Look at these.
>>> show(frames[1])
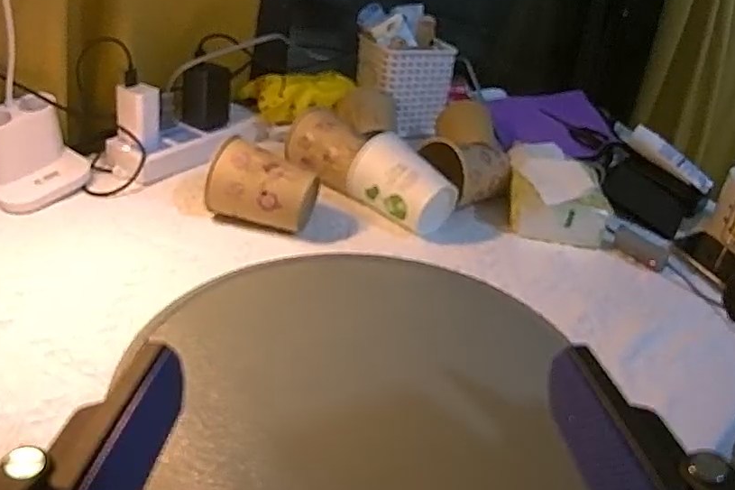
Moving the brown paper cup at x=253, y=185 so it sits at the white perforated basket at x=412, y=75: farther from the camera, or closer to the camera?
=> farther
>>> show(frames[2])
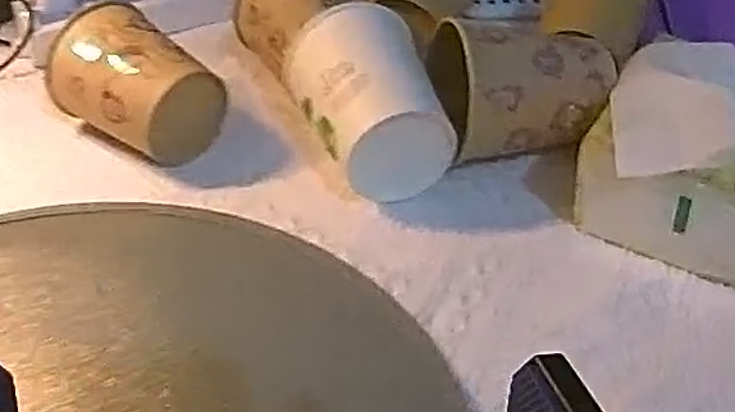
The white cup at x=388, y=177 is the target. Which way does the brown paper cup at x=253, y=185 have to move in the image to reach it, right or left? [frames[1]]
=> right
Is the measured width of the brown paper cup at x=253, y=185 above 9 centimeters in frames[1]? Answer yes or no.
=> no
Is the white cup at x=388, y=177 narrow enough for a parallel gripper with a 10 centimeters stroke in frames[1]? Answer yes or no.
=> yes
